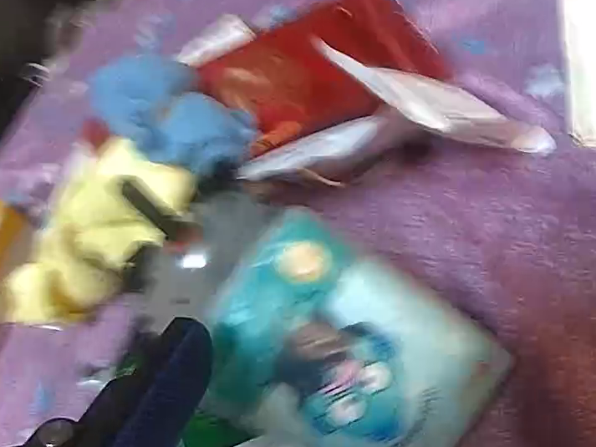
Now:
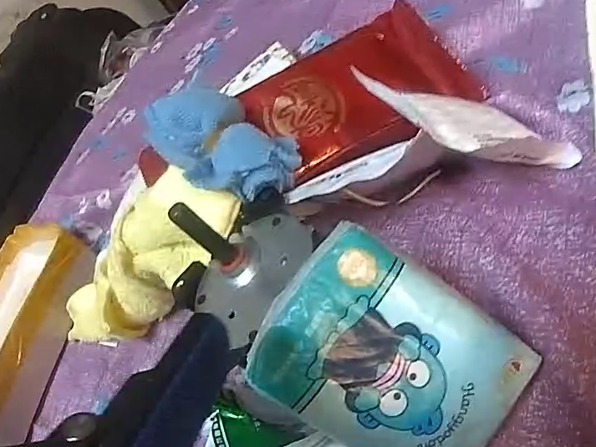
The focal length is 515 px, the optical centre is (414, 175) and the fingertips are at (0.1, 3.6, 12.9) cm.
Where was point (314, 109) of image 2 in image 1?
[273, 82]
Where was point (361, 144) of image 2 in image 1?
[321, 119]
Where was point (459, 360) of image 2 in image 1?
[422, 360]
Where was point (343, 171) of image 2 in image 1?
[301, 146]
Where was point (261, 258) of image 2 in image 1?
[213, 239]
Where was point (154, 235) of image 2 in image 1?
[101, 211]
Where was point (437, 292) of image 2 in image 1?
[399, 283]
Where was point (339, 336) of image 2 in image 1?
[292, 334]
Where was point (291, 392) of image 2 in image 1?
[241, 392]
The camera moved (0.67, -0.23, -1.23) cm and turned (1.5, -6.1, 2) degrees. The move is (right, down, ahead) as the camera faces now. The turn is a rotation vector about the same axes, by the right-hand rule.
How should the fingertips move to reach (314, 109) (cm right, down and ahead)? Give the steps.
In image 1: (273, 82)
Lens distortion: too large to triangulate
Depth ≈ 23.9 cm
Right of the camera = (x - centre x) × depth / focal length = (314 - 414) × 23.9 / 515 = -4.6 cm
Down from the camera = (y - centre y) × depth / focal length = (109 - 175) × 23.9 / 515 = -3.1 cm
From the fingertips = (right, down, depth) - fingertips = (-4.6, -3.1, 23.9) - (0.1, 3.6, 12.9) = (-4.7, -6.7, 11.0) cm
Would closing now pinch that exact spot? no
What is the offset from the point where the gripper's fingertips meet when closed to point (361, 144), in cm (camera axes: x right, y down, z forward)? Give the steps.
In image 1: (321, 119)
Lens distortion: too large to triangulate
Depth ≈ 23.2 cm
Right of the camera = (x - centre x) × depth / focal length = (361 - 414) × 23.2 / 515 = -2.4 cm
Down from the camera = (y - centre y) × depth / focal length = (144 - 175) × 23.2 / 515 = -1.4 cm
From the fingertips = (right, down, depth) - fingertips = (-2.4, -1.4, 23.2) - (0.1, 3.6, 12.9) = (-2.5, -5.0, 10.3) cm
Would closing now pinch that exact spot? no
